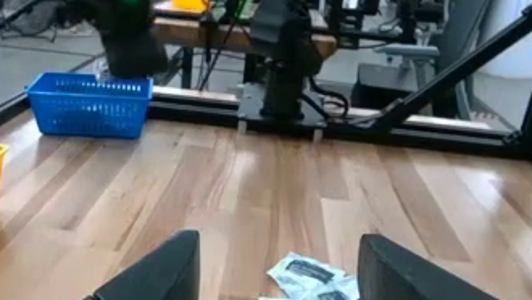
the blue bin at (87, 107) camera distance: 65.9 cm
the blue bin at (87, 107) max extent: 14.3 cm
